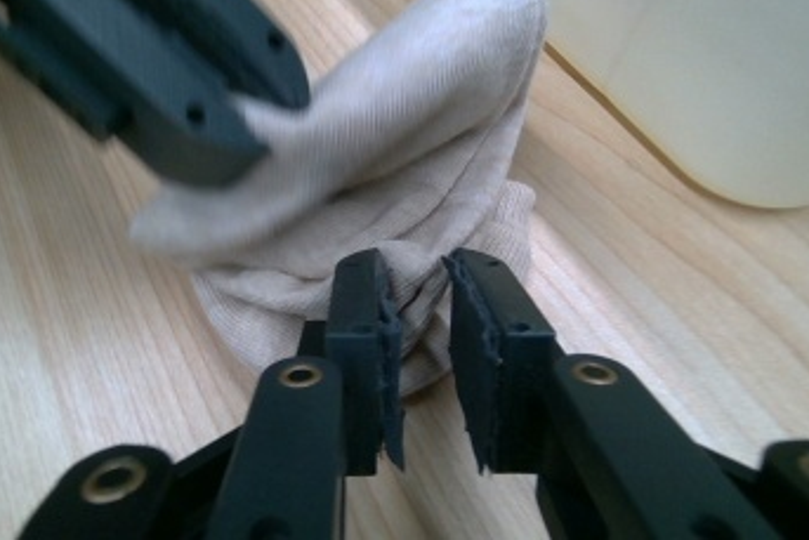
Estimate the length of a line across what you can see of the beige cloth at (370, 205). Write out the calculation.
Physical size ~ 8.6 cm
Endpoints: (235, 353), (544, 16)
Apparent size = sqrt((544 - 235)**2 + (353 - 16)**2) = 457 px
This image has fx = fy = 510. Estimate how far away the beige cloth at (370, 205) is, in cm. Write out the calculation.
Distance from the camera = focal length * physical size / apparent size = 510 * 8.6 / 457 = 9.6 cm
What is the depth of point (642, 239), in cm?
12.9
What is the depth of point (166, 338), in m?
0.114
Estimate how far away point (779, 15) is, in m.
0.096
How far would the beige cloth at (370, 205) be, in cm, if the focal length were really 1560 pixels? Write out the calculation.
Distance from the camera = focal length * physical size / apparent size = 1560 * 8.6 / 457 = 29.4 cm
